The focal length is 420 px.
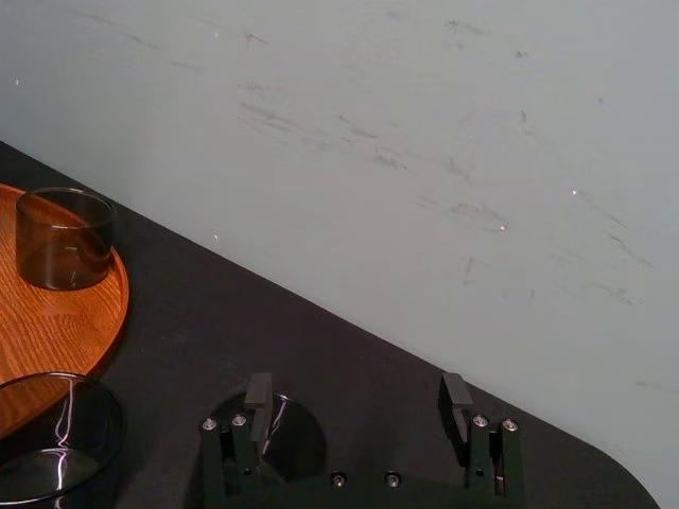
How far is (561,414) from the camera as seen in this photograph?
0.419 m

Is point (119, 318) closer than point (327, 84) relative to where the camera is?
Yes

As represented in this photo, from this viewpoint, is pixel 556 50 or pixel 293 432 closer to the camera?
pixel 293 432

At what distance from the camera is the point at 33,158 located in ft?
1.634

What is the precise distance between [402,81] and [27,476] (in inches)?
14.75

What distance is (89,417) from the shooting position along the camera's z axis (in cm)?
21.6

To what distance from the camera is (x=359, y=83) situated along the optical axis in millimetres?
374

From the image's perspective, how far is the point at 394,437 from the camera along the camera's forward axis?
323mm

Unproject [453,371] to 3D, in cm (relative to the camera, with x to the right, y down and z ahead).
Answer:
(11.7, 11.6, 43.7)

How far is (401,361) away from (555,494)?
0.166m

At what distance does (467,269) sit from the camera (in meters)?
0.401

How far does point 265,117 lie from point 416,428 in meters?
0.317

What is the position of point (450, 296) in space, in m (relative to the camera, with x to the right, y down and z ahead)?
(0.107, 0.035, 0.414)

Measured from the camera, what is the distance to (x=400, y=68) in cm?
36.0

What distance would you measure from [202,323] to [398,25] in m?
0.303

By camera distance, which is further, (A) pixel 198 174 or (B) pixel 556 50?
(A) pixel 198 174

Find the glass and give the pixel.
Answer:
[298, 439]

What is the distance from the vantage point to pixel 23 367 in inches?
10.22
